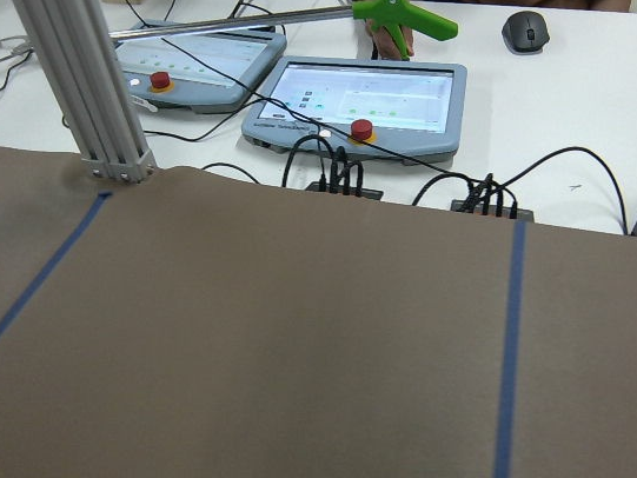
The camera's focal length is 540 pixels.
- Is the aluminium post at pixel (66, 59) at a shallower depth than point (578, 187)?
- yes
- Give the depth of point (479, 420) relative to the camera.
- Somewhere near 37.1 centimetres.
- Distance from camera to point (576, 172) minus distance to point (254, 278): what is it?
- Looks like 21.6 centimetres.
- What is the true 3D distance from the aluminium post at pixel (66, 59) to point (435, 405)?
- It's about 41.0 centimetres.
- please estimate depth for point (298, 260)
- 47.9 centimetres, roughly.
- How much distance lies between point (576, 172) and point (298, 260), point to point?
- About 41.5 centimetres apart.
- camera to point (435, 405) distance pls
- It's about 38.1 centimetres away.
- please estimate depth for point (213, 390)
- Point (213, 390) sits about 40.0 centimetres away.
